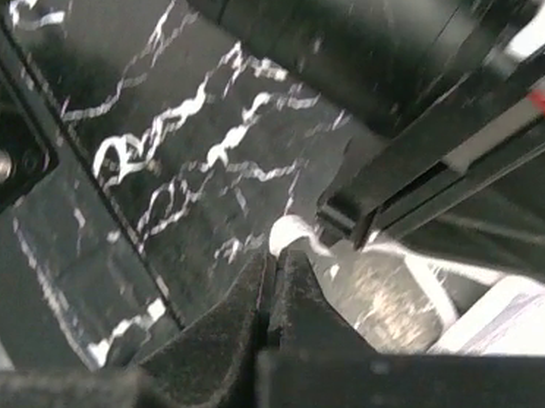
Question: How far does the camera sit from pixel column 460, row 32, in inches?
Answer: 4.8 inches

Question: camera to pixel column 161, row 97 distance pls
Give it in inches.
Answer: 15.4 inches

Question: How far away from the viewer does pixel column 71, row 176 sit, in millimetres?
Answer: 416 millimetres

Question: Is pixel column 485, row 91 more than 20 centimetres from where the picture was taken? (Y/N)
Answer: N

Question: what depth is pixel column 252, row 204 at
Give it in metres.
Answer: 0.371 metres

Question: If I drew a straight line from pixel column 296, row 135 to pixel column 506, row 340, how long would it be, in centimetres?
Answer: 15.7 centimetres

